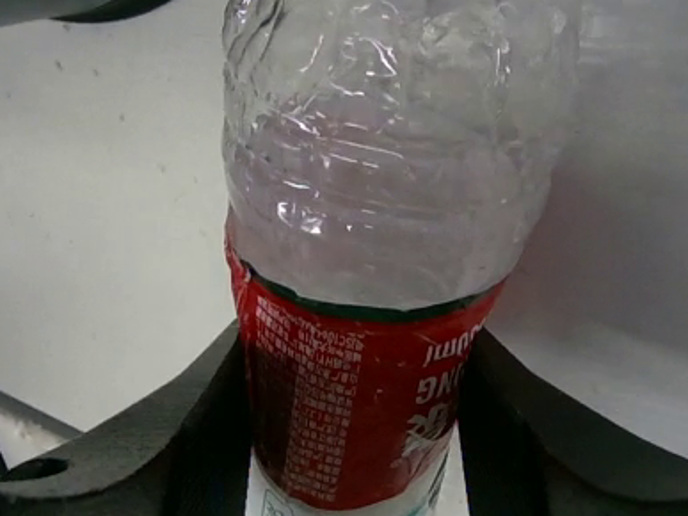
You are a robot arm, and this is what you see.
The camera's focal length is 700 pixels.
Where along the depth axis is the red-labelled bottle located at (379,244), counting from the camera?
1) 39 millimetres 2) 164 millimetres 3) 102 millimetres 4) 63 millimetres
=> 3
Where along the depth axis is the point at (123,431), counting from the camera?
1) 88 millimetres 2) 170 millimetres
=> 1
Where along the depth axis is the point at (400,56), counting from the camera?
1) 151 millimetres 2) 97 millimetres
=> 2
Where along the depth axis is the point at (63,346), counting from the camera?
1) 175 millimetres 2) 306 millimetres 3) 57 millimetres 4) 100 millimetres
=> 2
Where along the depth axis is the point at (500,394), counting from the camera?
1) 100 millimetres 2) 66 millimetres 3) 43 millimetres
=> 1
Where along the depth axis is the point at (361,61), counting from the camera?
1) 98 millimetres 2) 140 millimetres
=> 1
checking depth order, the point at (72,443) or the point at (249,326) nearer the camera?
1) the point at (249,326) 2) the point at (72,443)
=> 2
